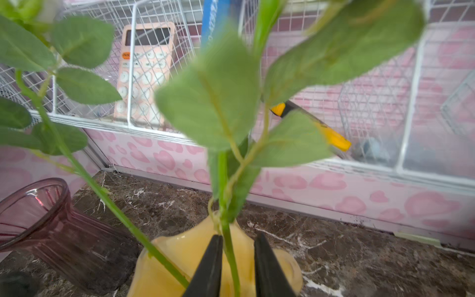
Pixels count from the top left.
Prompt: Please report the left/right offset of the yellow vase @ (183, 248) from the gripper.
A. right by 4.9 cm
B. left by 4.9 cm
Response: B

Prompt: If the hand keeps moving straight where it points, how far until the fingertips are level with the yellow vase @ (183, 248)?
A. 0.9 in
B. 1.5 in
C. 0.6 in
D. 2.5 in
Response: B

